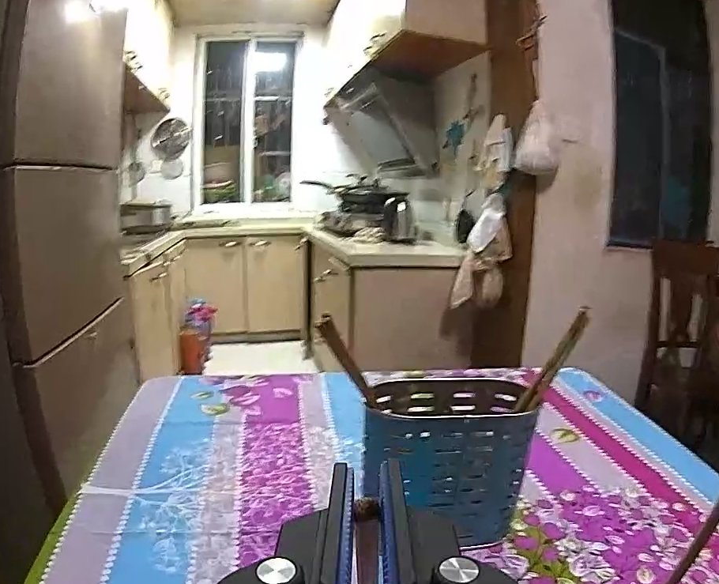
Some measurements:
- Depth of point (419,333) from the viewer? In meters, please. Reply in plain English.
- That's 1.92 meters.
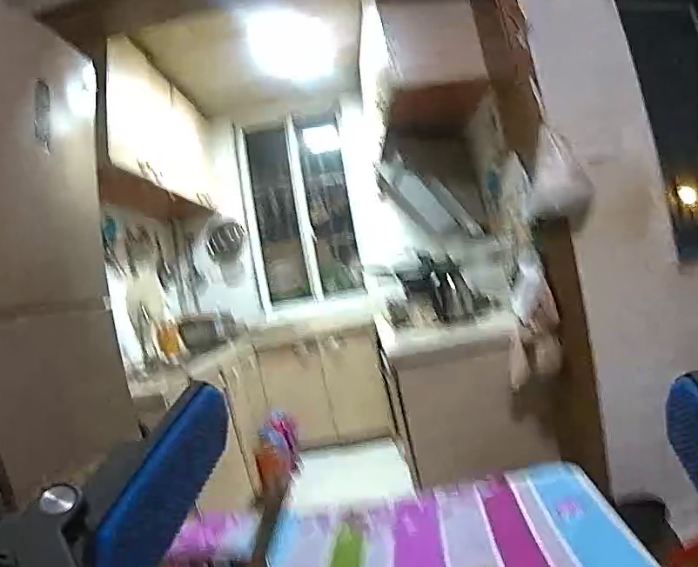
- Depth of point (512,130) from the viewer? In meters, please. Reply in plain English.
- That's 1.63 meters.
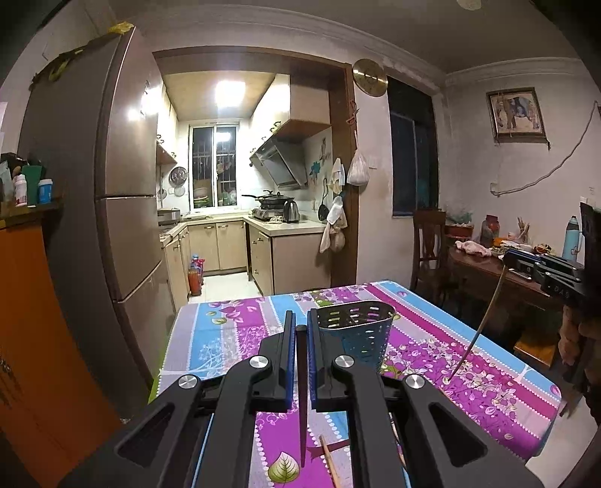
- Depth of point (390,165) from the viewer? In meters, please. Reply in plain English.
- That's 1.66 meters.
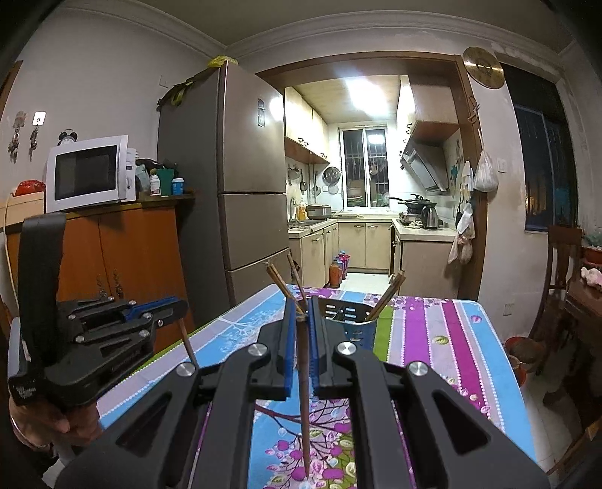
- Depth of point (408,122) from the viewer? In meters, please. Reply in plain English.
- That's 1.76 meters.
